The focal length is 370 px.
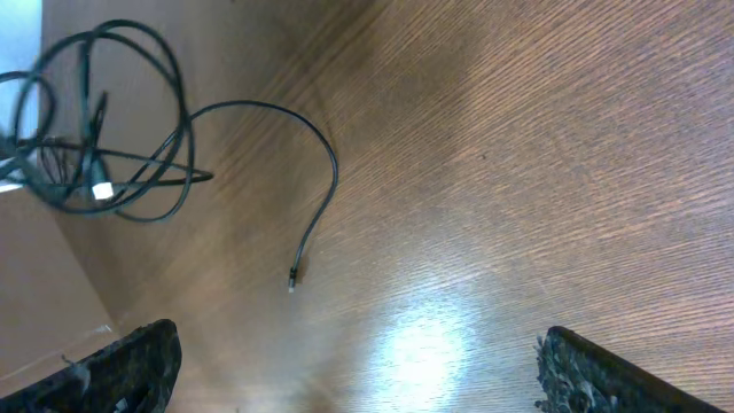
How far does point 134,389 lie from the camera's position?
0.078 meters

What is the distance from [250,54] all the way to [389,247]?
20.1 cm

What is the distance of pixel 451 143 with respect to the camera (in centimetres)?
23.4

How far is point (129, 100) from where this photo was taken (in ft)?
1.587

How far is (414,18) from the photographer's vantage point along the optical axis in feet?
0.728

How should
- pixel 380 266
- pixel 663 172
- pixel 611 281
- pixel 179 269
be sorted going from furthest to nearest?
pixel 179 269 → pixel 380 266 → pixel 611 281 → pixel 663 172

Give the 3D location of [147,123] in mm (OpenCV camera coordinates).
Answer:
(-276, -105, 472)

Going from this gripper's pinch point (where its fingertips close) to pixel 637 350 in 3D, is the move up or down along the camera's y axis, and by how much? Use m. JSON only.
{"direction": "down", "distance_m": 0.046}

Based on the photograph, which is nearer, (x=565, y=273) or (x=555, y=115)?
(x=555, y=115)

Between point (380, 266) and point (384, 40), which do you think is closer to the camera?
point (384, 40)

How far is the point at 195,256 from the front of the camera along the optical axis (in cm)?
51.4

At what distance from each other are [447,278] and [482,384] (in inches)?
3.54

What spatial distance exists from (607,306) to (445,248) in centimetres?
10.0

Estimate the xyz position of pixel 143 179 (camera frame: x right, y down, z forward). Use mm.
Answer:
(-316, -37, 533)

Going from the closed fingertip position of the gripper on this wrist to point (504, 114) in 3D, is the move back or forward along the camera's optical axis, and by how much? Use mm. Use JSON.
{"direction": "forward", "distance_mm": 114}

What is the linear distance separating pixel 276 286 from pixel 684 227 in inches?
13.84

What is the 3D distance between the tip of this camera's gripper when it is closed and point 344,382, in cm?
33.6

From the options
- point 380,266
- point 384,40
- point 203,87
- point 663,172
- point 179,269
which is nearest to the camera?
point 663,172

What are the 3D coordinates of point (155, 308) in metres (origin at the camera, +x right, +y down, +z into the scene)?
(-0.393, 0.193, 0.697)

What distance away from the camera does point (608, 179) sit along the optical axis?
188mm

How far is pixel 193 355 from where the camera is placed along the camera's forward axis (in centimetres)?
65.4

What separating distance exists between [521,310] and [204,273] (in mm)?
423

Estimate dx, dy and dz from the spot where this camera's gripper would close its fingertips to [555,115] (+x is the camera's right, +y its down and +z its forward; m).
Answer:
(0.100, -0.082, 0.098)

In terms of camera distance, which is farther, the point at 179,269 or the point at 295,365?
the point at 179,269

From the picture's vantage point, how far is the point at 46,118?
2.379 feet

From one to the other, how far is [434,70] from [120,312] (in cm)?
94.0

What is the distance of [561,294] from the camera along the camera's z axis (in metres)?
0.222
